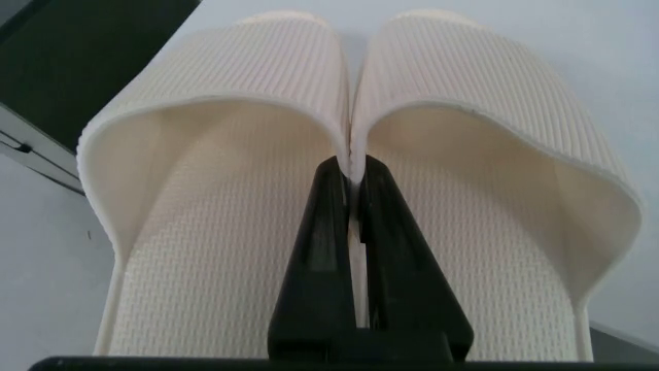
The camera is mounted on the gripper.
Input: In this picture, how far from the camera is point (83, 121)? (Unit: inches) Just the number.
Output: 18.7
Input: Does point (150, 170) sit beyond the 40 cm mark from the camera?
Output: No
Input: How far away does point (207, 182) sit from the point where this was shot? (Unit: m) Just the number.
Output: 0.210
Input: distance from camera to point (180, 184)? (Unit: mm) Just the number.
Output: 216
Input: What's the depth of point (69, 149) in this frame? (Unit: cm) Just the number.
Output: 47.0
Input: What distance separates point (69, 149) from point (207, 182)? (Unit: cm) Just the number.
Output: 38.9
